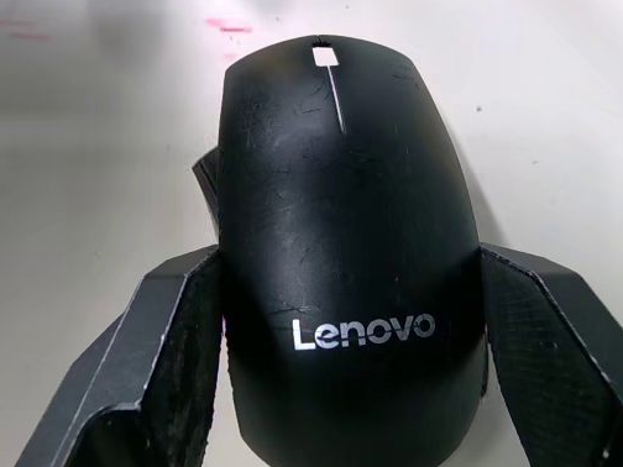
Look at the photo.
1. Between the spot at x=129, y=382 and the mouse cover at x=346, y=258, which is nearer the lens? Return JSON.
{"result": "spot at x=129, y=382"}
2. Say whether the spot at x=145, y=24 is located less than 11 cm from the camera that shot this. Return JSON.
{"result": false}
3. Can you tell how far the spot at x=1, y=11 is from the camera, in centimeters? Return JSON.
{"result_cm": 22.1}
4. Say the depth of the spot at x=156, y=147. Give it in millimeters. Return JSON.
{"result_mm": 173}
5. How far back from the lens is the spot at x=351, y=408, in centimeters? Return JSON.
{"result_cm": 8.3}
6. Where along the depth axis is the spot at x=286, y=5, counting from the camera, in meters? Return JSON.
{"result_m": 0.238}
